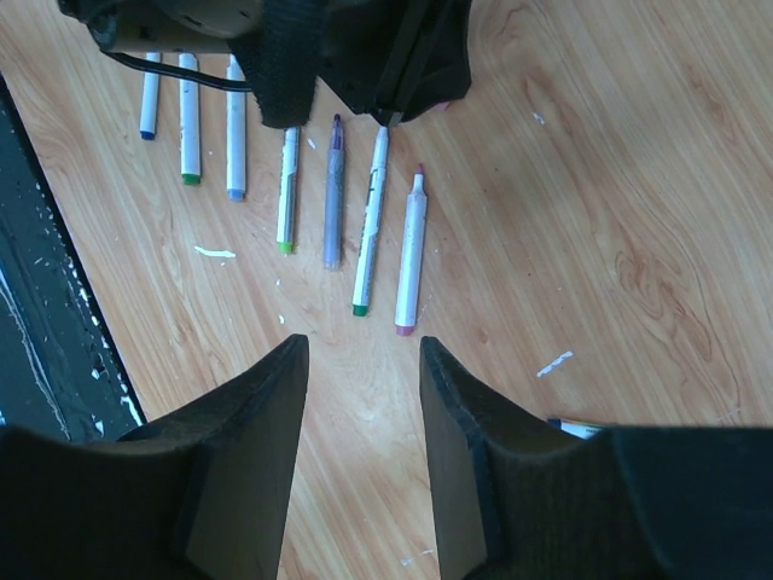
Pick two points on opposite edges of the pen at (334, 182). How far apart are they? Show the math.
Physical size ≈ 10.4 cm
Opposite edges: (331, 269), (338, 115)
Apparent size = √((338 − 331)² + (269 − 115)²) = 154 px
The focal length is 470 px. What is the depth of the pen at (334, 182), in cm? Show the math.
Distance = focal length × physical size ÷ apparent size = 470 × 10.4 ÷ 154 = 31.7 cm
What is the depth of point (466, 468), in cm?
7.0
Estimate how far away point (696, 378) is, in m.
0.282
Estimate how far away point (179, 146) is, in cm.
35.0
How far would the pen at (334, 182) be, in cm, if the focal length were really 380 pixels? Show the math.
Distance = focal length × physical size ÷ apparent size = 380 × 10.4 ÷ 154 = 25.7 cm
